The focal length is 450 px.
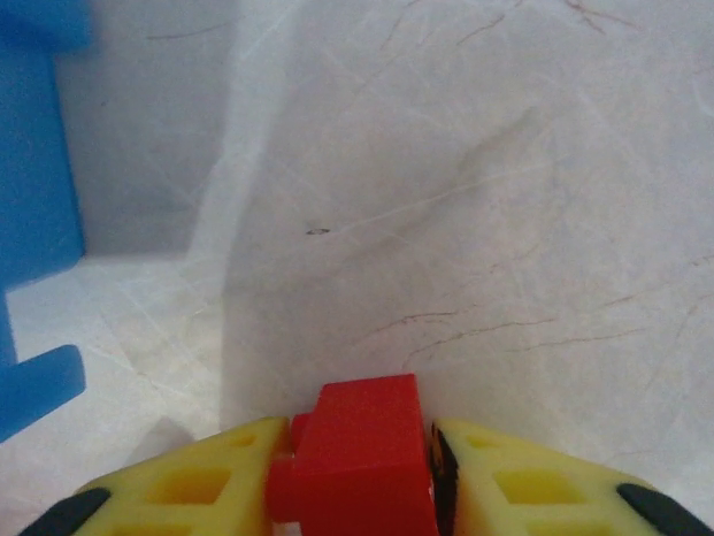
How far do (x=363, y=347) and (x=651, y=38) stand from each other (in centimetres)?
7.6

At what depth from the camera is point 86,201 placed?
91 millimetres

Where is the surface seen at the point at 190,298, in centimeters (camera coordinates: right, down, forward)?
(-3.4, 0.6, 9.3)

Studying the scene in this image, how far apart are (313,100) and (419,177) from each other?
2.4 centimetres

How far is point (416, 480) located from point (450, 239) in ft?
0.143

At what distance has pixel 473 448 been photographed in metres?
0.075

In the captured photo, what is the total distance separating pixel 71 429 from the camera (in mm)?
100

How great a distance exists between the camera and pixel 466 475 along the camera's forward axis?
2.59 inches

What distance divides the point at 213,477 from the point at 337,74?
0.072 metres

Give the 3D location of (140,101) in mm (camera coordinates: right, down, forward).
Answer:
(-42, -32, 87)

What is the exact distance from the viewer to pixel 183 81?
0.281ft

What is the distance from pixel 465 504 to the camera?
63 millimetres

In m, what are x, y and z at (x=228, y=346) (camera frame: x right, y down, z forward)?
(-0.027, 0.016, 0.094)

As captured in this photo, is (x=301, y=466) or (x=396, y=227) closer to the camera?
(x=301, y=466)

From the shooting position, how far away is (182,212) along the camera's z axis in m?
0.090

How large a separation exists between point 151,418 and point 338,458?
0.178ft

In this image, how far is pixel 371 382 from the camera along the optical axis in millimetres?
90

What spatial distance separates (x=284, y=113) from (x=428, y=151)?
0.092ft

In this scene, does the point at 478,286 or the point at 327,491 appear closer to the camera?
the point at 327,491

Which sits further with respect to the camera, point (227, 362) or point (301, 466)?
point (227, 362)

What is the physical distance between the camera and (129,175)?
3.53 inches
